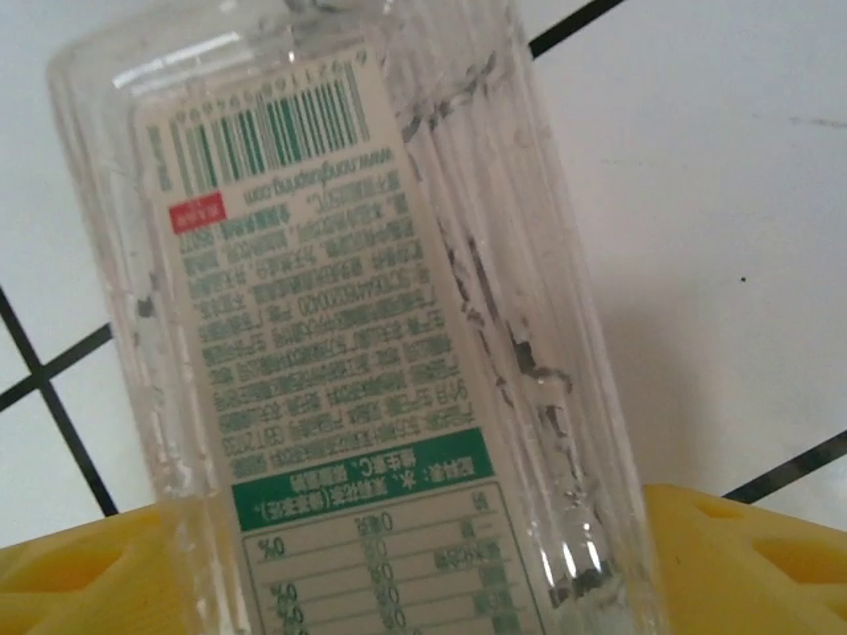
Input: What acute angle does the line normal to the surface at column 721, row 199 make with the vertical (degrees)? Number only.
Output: 0
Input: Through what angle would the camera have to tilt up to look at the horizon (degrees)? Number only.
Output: 82
